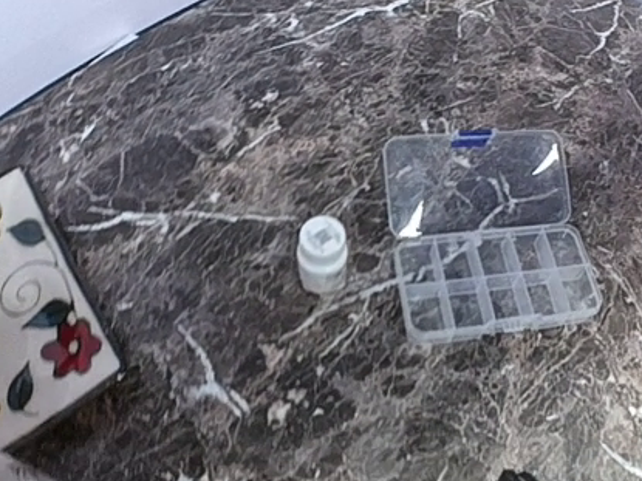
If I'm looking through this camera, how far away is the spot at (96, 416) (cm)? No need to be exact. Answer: 29 centimeters.
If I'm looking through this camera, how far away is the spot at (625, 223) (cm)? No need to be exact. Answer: 35 centimeters.
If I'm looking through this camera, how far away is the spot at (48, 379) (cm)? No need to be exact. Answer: 29 centimeters.
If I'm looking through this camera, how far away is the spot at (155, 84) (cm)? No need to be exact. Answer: 44 centimeters.
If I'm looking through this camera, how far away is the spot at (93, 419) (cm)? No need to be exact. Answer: 28 centimeters.
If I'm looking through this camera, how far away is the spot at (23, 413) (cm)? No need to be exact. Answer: 27 centimeters.
